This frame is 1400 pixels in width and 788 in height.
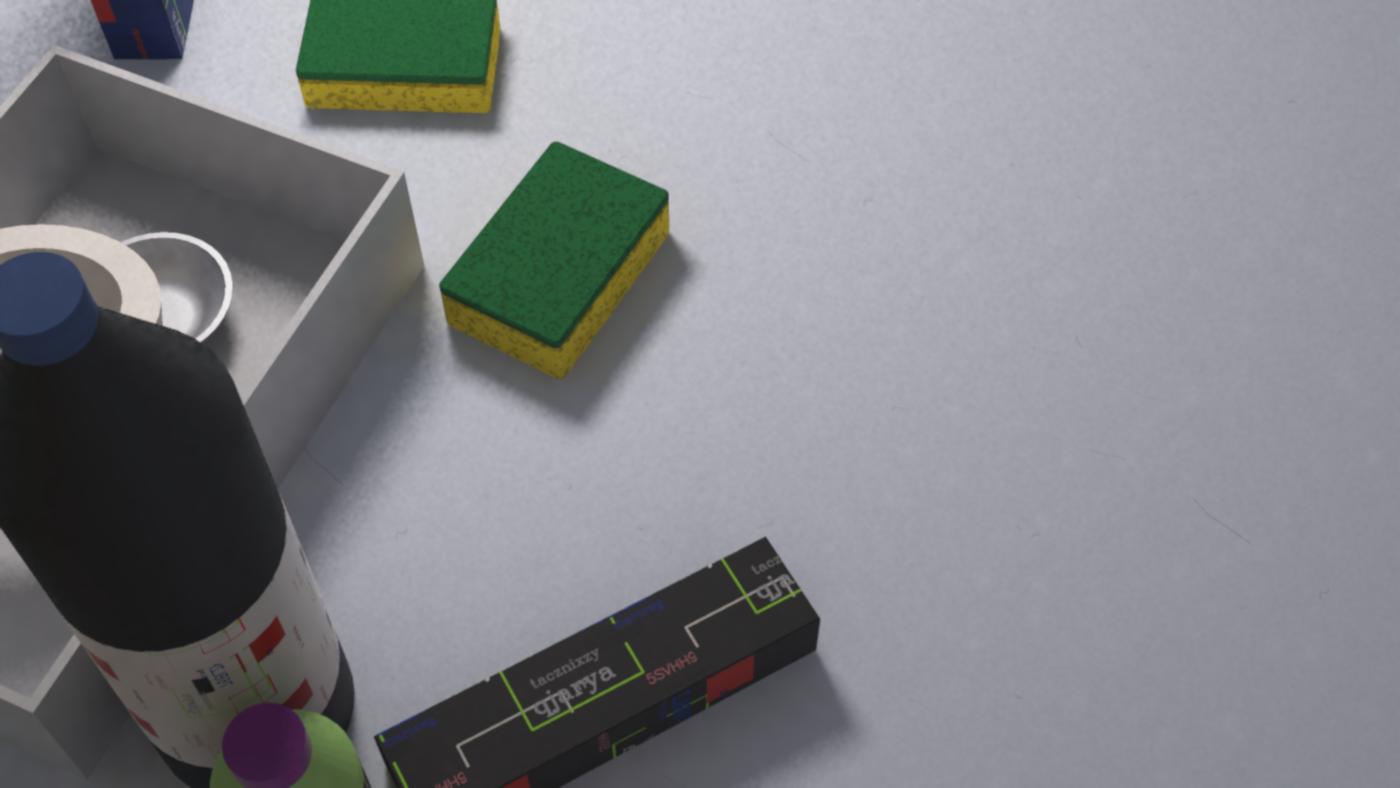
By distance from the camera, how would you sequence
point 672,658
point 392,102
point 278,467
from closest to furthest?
point 672,658
point 278,467
point 392,102

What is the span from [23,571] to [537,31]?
0.403 m

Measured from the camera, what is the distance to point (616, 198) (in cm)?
89.1

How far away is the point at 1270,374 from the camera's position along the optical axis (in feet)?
2.874

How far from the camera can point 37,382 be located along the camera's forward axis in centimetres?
53.2

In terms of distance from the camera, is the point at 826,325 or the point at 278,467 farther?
the point at 826,325

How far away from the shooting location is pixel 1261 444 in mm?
855

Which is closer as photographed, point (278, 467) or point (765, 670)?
point (765, 670)

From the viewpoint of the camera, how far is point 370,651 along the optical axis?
796mm

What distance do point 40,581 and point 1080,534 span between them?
18.09 inches

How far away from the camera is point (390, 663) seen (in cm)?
79.3

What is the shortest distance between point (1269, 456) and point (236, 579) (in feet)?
1.619

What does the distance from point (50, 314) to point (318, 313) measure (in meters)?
0.300

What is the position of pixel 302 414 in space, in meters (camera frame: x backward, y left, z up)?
(-0.836, 0.187, -0.010)

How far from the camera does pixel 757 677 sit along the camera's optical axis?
78.4 cm

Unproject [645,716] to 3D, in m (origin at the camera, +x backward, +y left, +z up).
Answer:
(-0.749, 0.023, -0.136)

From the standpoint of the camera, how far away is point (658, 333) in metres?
0.888
